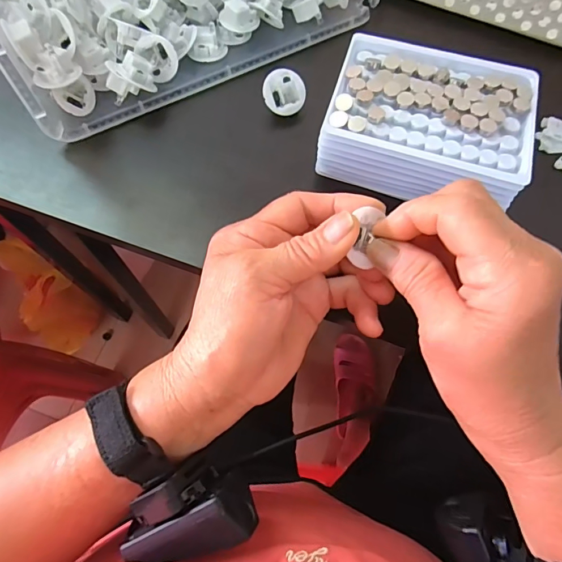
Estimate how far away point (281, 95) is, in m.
0.33
